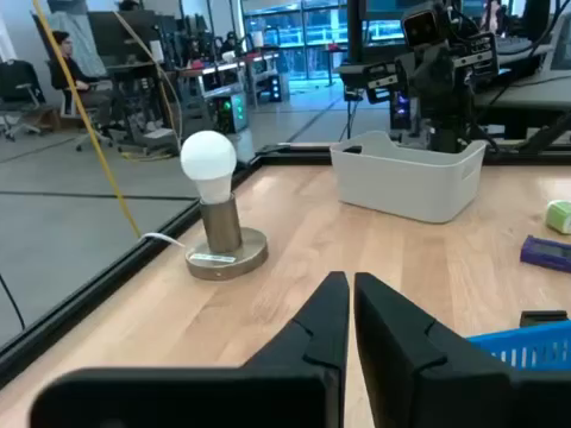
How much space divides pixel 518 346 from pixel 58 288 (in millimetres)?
2222

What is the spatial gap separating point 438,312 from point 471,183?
0.25m

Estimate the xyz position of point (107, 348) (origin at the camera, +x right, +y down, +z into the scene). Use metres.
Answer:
(-0.157, 0.120, 0.350)

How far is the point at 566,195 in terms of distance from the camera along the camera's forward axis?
53.4 cm

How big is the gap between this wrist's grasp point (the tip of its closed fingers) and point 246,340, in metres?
0.25

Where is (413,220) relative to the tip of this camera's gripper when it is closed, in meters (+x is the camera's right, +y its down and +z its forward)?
(0.156, -0.011, 0.405)

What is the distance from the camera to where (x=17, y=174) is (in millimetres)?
4118

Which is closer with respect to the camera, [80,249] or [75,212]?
[80,249]

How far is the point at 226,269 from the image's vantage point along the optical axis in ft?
1.40

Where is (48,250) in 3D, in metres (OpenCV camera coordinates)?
(-1.432, 0.221, 2.418)

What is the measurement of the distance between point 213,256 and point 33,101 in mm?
4976

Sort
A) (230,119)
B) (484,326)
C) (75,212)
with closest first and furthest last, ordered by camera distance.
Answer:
(484,326)
(75,212)
(230,119)

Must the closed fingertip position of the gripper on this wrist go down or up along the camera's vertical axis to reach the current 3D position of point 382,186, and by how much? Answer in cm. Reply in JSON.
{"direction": "up", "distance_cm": 5.9}

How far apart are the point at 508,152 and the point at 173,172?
3351 millimetres

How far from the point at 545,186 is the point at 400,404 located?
64.4 cm

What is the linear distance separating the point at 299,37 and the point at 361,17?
3.21 metres

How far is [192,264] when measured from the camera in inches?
17.32

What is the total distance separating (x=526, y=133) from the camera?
2.922ft

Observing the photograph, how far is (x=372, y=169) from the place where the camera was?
1.731 feet

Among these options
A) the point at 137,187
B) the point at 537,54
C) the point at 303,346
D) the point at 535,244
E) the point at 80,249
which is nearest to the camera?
the point at 303,346

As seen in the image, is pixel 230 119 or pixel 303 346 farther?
pixel 230 119

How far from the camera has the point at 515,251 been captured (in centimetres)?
41.7

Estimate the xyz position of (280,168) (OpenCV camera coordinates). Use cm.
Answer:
(-1.0, -9.3, 79.1)

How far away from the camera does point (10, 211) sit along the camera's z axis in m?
3.15

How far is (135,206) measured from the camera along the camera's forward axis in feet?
9.72

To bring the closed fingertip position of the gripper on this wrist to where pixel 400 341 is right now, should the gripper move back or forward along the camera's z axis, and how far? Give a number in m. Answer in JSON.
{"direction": "back", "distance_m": 0.043}

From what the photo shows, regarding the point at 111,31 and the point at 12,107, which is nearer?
the point at 111,31
